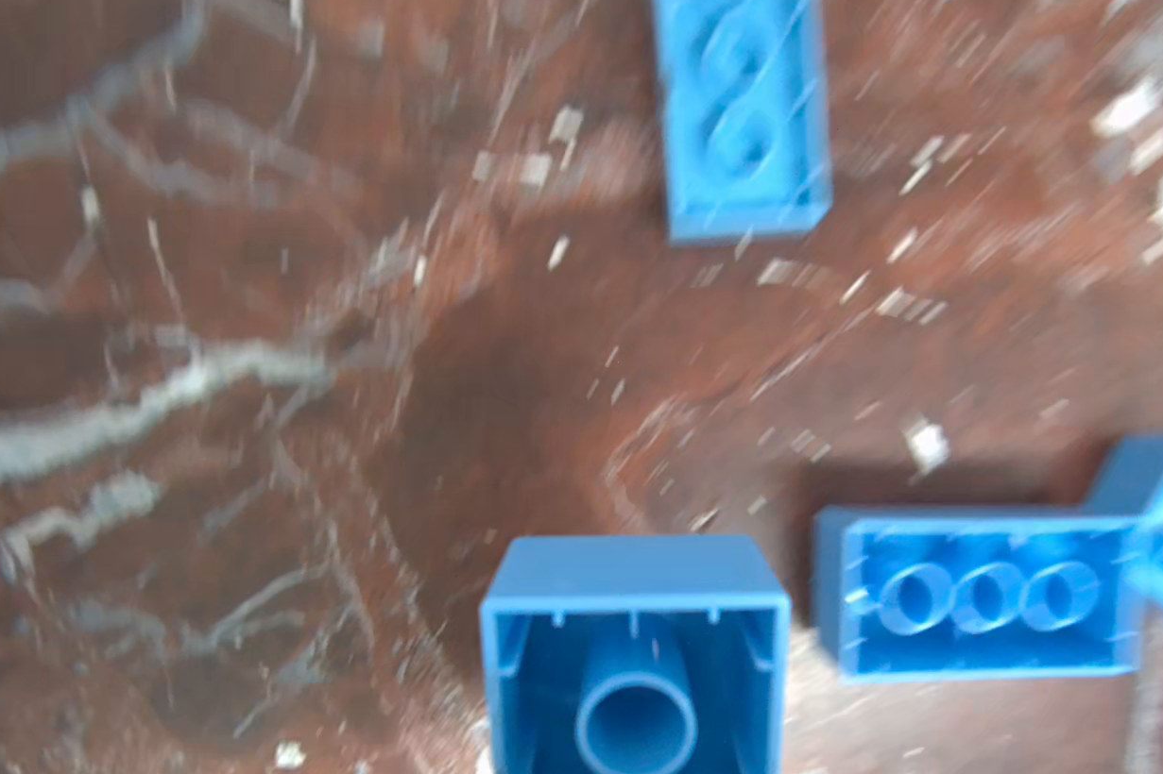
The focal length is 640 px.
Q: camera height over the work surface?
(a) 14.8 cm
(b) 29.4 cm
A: (a)
